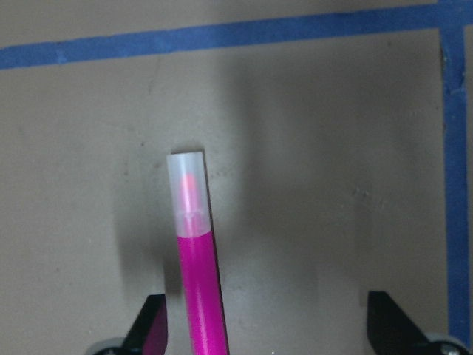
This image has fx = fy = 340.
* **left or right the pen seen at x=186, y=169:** left
